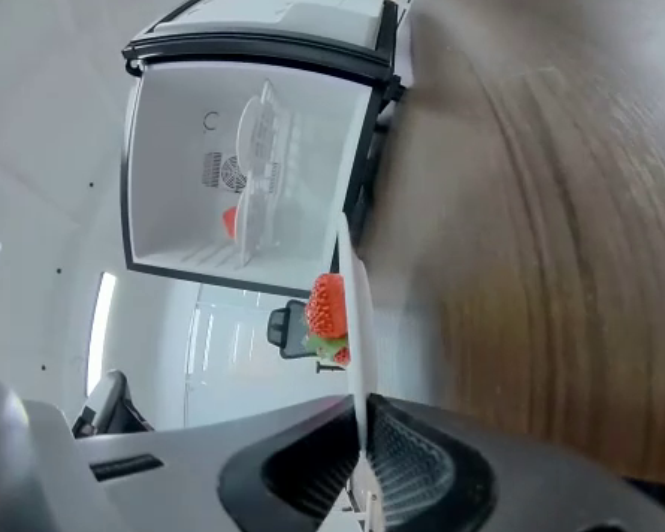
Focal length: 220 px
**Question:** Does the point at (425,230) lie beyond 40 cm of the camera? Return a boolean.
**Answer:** false

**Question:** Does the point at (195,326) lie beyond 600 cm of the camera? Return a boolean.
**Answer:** false

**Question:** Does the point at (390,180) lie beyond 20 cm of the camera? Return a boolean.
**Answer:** true

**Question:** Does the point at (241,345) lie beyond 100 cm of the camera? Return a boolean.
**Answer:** true

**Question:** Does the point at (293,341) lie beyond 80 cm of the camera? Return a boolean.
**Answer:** true

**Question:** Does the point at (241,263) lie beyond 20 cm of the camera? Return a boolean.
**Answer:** true

